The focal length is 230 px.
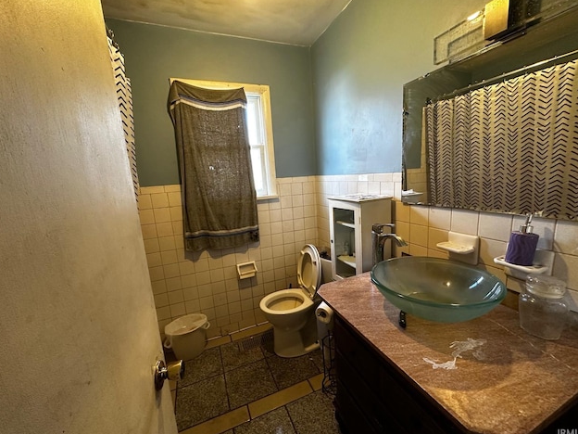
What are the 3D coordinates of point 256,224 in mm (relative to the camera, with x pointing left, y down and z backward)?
(292, 69, -2087)

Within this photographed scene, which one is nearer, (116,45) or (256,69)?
(116,45)

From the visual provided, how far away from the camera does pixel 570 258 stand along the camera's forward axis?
0.77 m

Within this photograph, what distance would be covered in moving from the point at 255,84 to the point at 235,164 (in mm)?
699

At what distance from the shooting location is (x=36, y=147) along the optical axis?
1.09 ft

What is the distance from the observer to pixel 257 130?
2.14 meters

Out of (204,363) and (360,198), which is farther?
(204,363)

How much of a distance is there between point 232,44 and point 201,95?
0.50 metres

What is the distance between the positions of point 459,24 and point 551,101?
507mm

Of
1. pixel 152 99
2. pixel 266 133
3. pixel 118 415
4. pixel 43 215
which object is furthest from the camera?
pixel 266 133

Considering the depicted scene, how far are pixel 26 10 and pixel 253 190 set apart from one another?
169 centimetres

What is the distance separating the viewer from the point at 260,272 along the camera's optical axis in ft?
7.30

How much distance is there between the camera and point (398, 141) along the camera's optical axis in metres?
1.36

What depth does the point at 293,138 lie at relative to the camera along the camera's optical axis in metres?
2.17

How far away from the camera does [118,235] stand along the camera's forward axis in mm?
553

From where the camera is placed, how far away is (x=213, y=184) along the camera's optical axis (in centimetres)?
193

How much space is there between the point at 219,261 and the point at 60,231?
177cm

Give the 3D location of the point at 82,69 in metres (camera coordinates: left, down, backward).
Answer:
(0.43, -0.31, -0.49)

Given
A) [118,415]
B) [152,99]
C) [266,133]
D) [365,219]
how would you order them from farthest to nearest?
1. [266,133]
2. [152,99]
3. [365,219]
4. [118,415]

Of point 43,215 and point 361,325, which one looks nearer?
point 43,215

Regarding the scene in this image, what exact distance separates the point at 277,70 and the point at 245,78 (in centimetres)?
30

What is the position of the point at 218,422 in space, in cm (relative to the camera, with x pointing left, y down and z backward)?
(41, 120, -137)

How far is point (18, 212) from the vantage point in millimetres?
290
